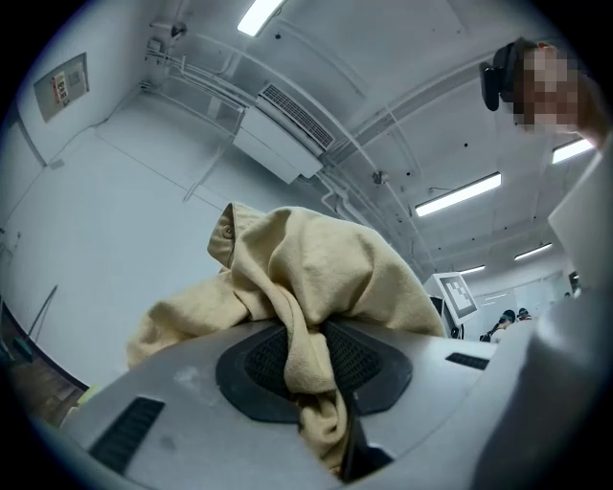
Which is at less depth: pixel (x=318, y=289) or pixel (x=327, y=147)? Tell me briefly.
Should be pixel (x=318, y=289).

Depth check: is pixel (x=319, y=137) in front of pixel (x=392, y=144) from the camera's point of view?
yep

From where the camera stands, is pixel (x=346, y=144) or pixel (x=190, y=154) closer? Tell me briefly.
Pixel (x=190, y=154), I think.

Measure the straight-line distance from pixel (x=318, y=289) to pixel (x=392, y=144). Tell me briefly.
The distance is about 2.4 meters.

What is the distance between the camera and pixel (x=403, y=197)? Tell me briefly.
2.3 meters from the camera.

